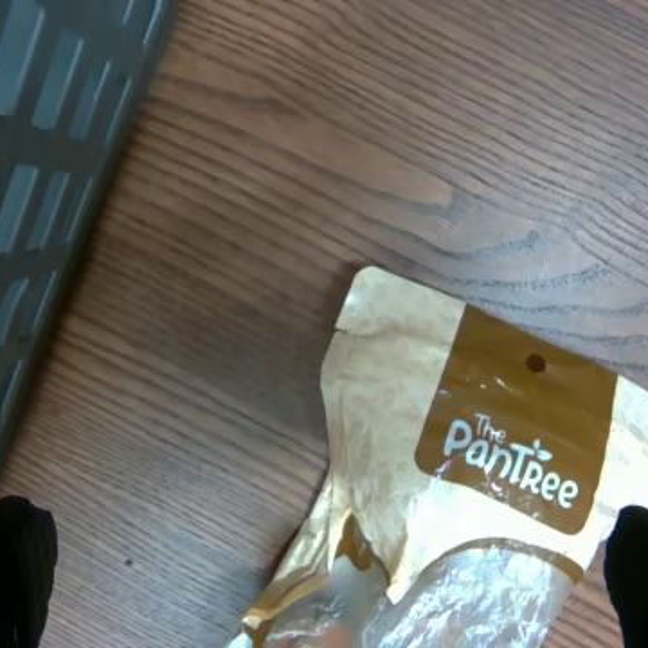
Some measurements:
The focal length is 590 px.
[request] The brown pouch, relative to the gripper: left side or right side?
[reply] Right.
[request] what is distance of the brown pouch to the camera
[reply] 21.0 cm.
